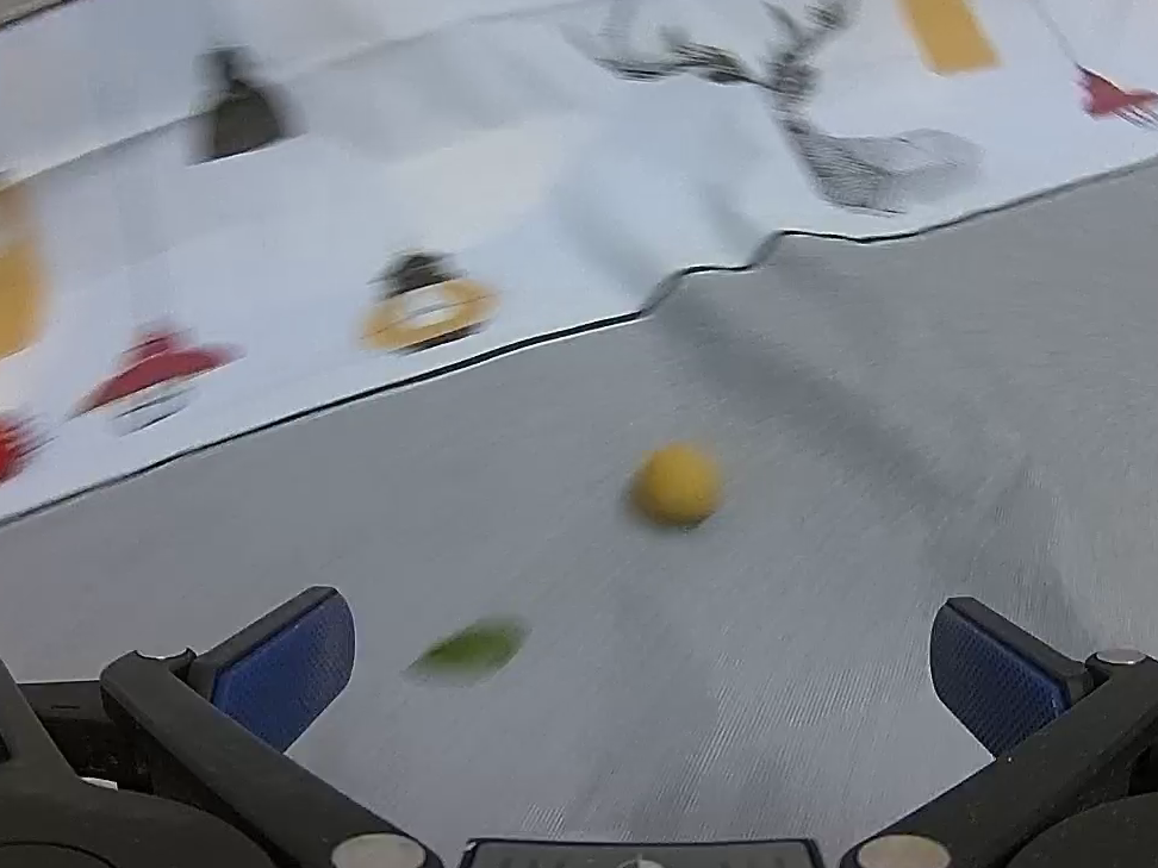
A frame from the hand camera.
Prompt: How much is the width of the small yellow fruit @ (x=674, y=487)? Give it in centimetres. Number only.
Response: 2.8

